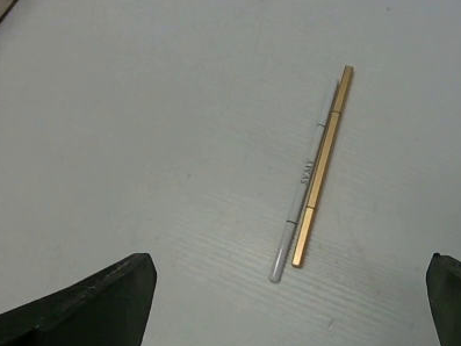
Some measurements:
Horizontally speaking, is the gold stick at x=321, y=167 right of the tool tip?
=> Yes.
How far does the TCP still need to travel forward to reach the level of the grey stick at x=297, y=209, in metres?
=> 0.114 metres.
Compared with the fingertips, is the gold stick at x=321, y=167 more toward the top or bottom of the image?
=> Top.
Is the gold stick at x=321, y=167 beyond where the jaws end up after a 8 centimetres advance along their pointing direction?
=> Yes.
